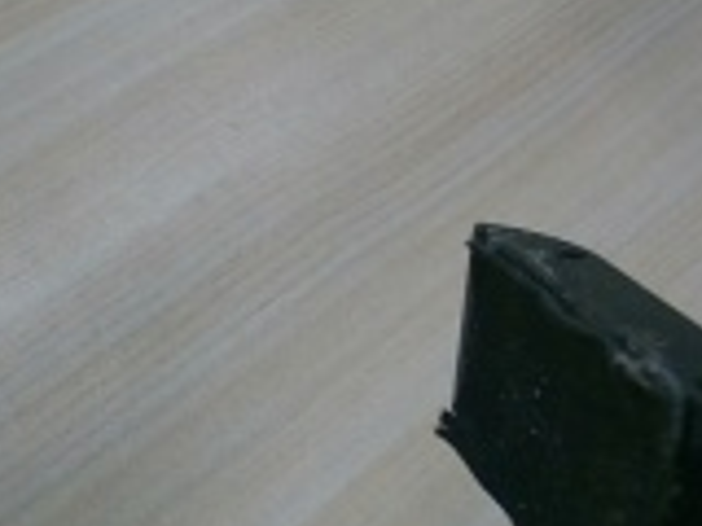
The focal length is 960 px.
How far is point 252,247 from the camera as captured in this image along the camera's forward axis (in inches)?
6.86

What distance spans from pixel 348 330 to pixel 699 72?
0.113 metres

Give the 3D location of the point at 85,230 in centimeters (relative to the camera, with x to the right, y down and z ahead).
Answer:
(-4.6, -0.6, 16.3)

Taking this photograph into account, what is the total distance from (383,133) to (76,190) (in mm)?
64

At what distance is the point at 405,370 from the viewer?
17.6cm

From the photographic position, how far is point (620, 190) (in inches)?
8.38

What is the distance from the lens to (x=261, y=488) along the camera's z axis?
0.157m

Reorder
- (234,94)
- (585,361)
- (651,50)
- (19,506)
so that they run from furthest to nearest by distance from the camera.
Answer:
(651,50), (234,94), (19,506), (585,361)

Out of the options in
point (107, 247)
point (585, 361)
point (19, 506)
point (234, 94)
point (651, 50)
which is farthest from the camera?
point (651, 50)

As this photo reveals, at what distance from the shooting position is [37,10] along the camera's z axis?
176mm

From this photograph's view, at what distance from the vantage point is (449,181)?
7.76 inches

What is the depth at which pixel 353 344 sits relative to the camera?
0.174 metres

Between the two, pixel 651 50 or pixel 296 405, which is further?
pixel 651 50

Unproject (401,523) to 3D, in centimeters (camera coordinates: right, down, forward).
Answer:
(0.7, 4.3, 16.4)

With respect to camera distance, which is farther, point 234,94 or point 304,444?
point 234,94

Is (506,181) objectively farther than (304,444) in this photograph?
Yes

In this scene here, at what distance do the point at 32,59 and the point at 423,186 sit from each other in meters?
0.080

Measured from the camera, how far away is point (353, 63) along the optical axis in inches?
7.89

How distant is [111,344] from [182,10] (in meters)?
0.073

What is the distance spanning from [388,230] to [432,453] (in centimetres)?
4.2

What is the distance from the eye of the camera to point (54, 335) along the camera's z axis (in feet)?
0.502

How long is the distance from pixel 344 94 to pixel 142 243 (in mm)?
56

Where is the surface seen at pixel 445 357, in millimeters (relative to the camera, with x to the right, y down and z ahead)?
(16, 17, 181)
